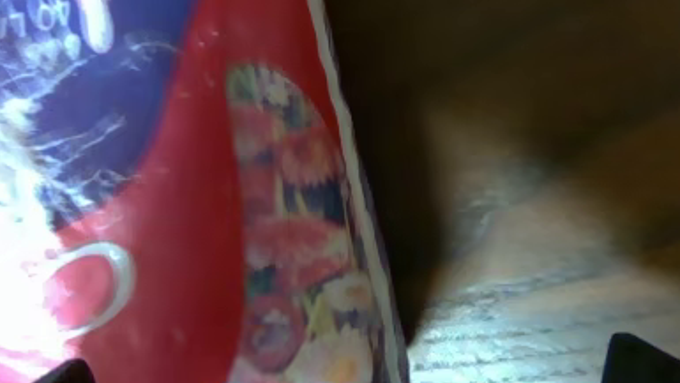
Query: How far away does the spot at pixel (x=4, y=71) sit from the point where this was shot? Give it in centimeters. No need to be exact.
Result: 10
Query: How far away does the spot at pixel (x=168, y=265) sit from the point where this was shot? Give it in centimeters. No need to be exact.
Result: 9
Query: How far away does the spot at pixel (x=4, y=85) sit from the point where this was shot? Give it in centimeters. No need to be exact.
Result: 10
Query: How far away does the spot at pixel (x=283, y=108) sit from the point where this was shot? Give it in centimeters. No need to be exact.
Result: 9
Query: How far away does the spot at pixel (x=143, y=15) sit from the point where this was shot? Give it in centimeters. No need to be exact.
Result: 9
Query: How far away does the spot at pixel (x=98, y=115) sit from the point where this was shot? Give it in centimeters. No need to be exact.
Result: 9
